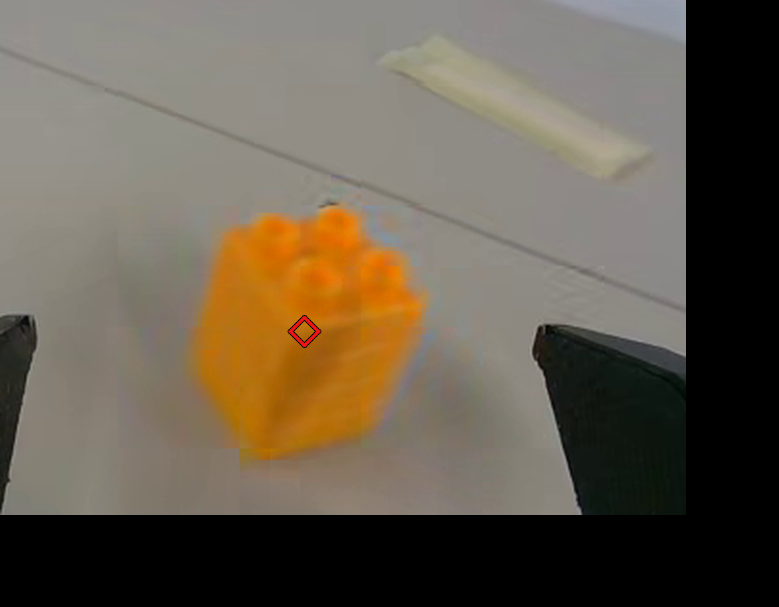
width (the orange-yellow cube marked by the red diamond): 2.0 inches
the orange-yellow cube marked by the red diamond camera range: 5.5 inches
